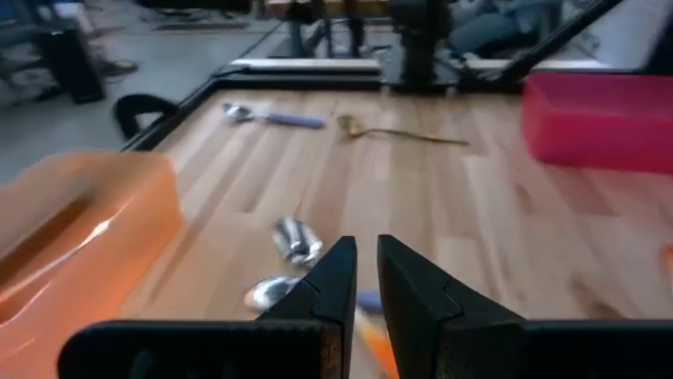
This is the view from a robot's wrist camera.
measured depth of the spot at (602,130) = 357 millimetres.
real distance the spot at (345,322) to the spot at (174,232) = 313 millimetres.
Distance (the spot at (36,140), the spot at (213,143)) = 2792 millimetres.
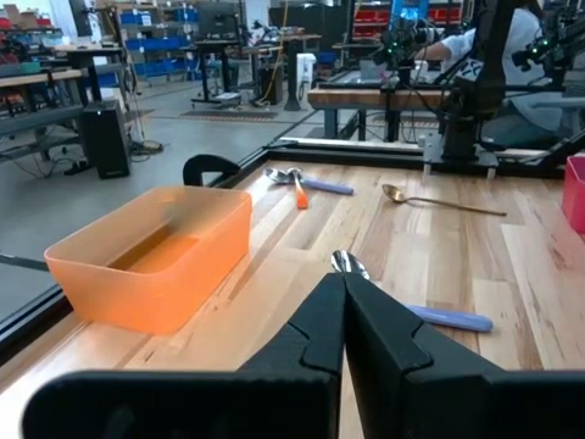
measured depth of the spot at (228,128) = 4752 millimetres.
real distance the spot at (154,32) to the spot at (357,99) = 4062 millimetres.
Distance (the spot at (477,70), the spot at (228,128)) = 4349 millimetres.
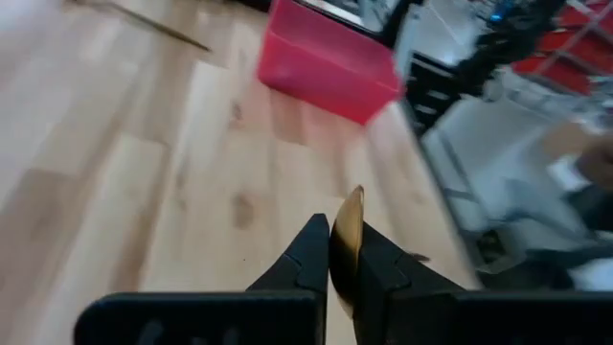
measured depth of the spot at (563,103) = 3598 millimetres.
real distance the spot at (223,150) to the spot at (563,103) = 4583 millimetres.
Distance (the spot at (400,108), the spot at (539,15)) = 299 millimetres.
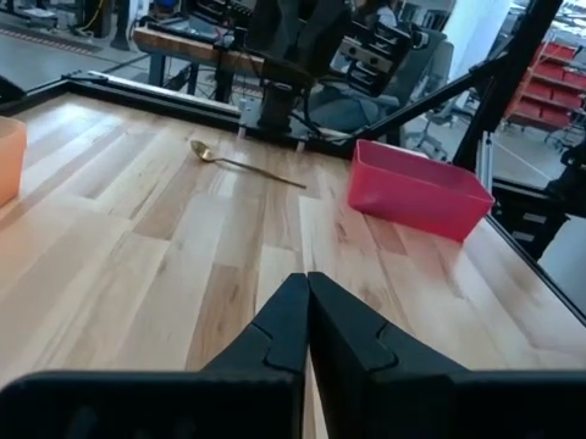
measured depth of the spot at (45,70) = 3312 millimetres.
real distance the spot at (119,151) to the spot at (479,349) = 475 millimetres.
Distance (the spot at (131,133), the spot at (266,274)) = 354 millimetres.
